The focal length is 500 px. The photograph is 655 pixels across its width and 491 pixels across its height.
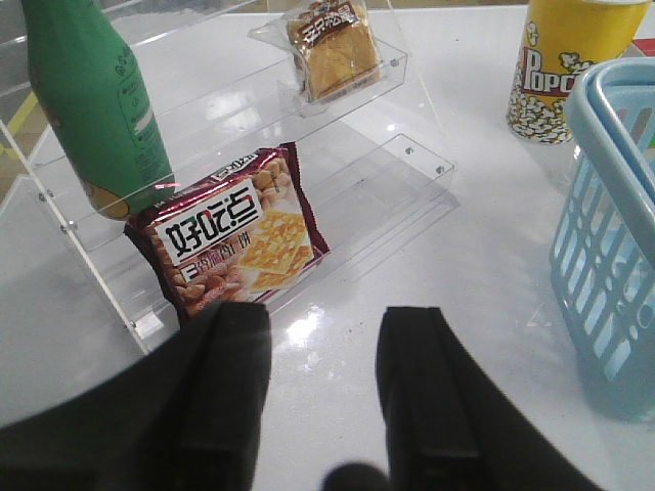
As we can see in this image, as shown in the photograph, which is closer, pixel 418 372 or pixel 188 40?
pixel 418 372

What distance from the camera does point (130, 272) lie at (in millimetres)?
481

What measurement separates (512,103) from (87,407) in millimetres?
609

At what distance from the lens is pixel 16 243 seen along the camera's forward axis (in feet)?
1.67

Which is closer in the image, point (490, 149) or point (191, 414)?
point (191, 414)

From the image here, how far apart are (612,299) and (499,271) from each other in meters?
0.13

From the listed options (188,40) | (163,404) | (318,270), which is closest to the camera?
(163,404)

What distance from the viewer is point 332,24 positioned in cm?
44.5

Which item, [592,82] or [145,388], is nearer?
[145,388]

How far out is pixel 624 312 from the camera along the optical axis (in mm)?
332

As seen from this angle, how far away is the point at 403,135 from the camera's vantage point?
613 mm

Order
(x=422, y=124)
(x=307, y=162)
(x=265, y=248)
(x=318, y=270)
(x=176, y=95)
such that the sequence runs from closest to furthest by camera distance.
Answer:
(x=265, y=248) < (x=318, y=270) < (x=307, y=162) < (x=422, y=124) < (x=176, y=95)

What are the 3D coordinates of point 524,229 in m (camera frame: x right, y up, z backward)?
(0.197, -0.007, -0.506)

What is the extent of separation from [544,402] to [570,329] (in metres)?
0.07

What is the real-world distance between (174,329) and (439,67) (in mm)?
514

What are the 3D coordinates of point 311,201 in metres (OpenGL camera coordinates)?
(-0.018, 0.024, -0.540)

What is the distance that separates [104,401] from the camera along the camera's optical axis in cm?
7.5

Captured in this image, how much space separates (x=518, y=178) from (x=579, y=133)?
231 mm

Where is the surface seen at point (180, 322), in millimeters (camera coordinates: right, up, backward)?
(-117, -79, -400)

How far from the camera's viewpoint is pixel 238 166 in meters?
0.39

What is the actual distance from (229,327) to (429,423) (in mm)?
48

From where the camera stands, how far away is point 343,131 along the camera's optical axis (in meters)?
0.62

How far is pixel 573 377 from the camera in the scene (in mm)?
399
